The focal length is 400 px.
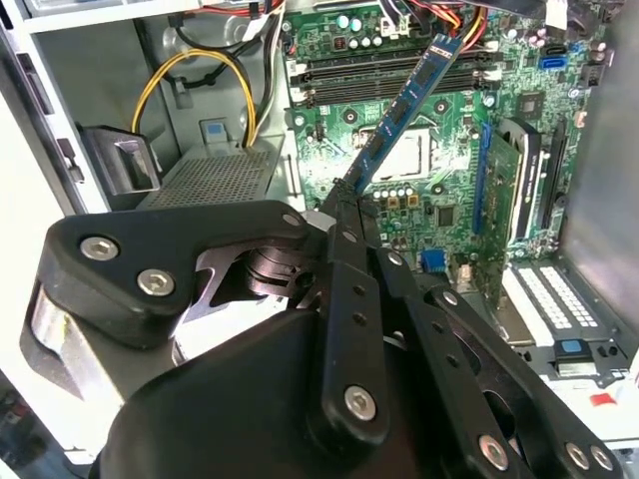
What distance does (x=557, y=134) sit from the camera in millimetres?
326

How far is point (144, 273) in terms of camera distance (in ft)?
0.240

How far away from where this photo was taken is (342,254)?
0.109 metres

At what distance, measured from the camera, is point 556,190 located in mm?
348

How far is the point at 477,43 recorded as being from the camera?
0.936 ft

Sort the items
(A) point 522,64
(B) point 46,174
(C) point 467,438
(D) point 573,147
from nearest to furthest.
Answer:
(C) point 467,438 → (B) point 46,174 → (A) point 522,64 → (D) point 573,147

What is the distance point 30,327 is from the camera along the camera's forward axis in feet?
0.265

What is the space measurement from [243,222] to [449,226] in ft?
1.037

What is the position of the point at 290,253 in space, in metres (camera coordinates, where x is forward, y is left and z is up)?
(0.111, 0.008, -0.005)

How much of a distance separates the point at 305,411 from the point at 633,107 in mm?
330

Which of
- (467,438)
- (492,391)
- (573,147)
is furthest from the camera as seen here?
(573,147)

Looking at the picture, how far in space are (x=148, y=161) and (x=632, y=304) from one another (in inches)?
13.91

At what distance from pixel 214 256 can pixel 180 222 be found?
11 millimetres

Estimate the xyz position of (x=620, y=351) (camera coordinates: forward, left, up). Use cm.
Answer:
(29.4, -22.8, -8.6)

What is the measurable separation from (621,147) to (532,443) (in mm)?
296

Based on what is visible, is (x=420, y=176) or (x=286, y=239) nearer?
(x=286, y=239)

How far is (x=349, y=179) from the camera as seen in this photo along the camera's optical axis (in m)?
0.173

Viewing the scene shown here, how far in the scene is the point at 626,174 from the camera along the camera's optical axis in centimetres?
29.0

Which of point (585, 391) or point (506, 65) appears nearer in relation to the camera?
point (585, 391)

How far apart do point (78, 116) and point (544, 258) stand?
413mm

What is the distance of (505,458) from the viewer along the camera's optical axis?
0.214ft

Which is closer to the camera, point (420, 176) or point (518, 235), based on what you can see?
point (518, 235)

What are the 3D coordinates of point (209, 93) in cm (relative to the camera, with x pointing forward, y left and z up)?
(33.4, 9.2, 12.2)
